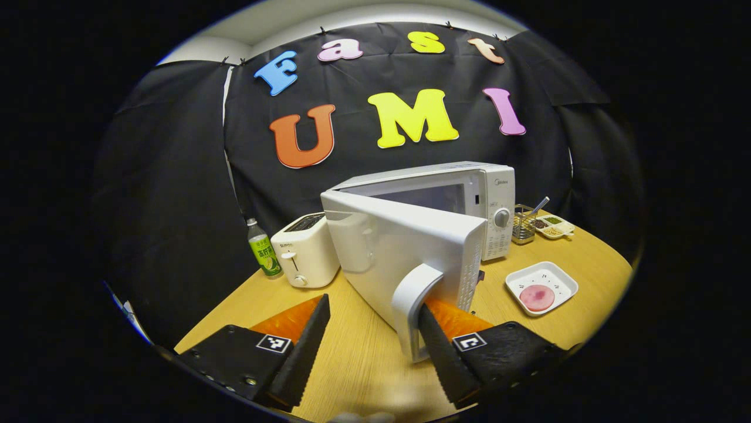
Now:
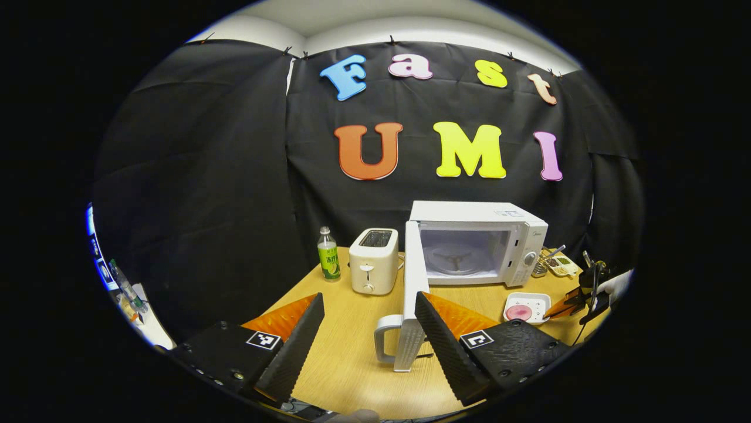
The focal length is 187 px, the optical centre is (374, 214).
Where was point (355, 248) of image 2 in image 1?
[279, 235]
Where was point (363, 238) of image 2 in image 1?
[293, 225]
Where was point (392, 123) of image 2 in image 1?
[324, 105]
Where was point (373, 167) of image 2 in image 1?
[310, 153]
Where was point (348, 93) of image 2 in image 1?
[280, 87]
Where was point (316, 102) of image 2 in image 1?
[252, 102]
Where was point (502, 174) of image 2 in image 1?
[454, 135]
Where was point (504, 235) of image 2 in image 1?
[458, 191]
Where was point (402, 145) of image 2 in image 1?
[337, 125]
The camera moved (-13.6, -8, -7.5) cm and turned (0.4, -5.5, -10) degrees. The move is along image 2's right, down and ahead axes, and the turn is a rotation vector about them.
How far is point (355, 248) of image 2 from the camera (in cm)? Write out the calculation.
Same point in image 1: (279, 235)
Lens distortion: too large to triangulate
Depth ≈ 48.5 cm
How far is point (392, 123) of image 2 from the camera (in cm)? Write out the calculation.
Same point in image 1: (324, 105)
Lens distortion: too large to triangulate
Depth ≈ 72.8 cm
